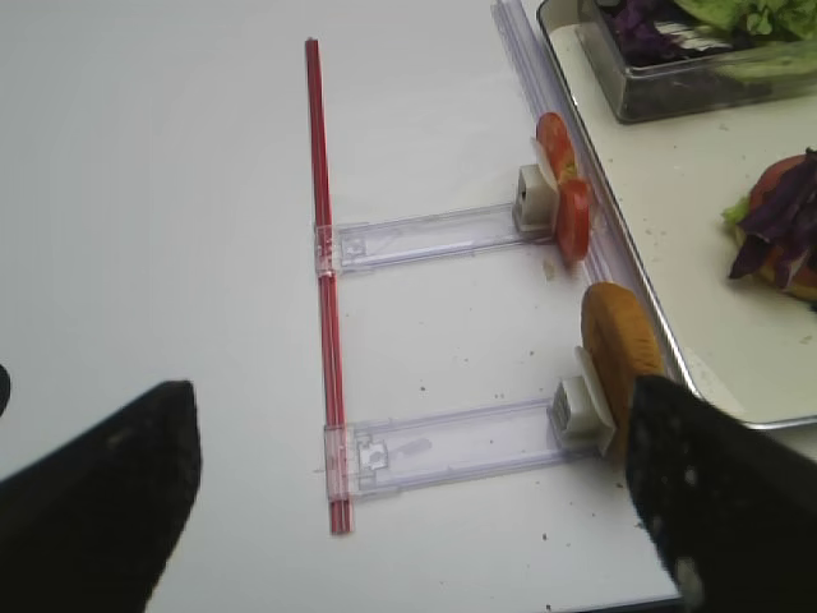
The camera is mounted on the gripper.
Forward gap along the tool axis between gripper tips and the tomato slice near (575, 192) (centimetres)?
23.7
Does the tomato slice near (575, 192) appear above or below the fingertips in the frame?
above
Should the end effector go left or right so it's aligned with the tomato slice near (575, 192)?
right
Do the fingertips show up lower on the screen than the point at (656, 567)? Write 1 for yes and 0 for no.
0
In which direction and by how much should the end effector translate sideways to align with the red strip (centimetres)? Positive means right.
-5.0
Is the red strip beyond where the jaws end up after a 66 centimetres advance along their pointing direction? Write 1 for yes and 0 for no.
0
